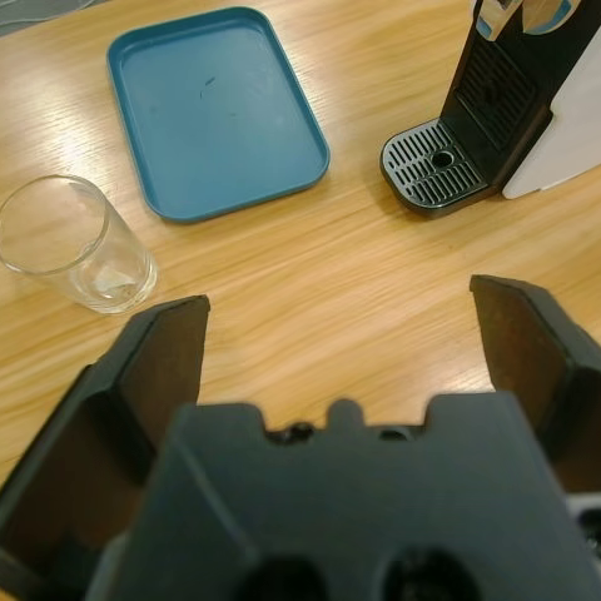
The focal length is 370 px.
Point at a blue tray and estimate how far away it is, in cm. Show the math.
Position in the image: (215, 105)
Endpoints: (128, 137), (300, 86)
Span in pixels = sqrt((300 - 128)^2 + (137 - 86)^2) = 179 px
Actual span: about 17.3 cm
Depth = focal length * actual span / span in pixels = 370 * 17.3 / 179 = 35.8 cm
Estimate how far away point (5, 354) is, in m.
0.286
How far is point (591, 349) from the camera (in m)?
0.075
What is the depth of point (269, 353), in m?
0.297
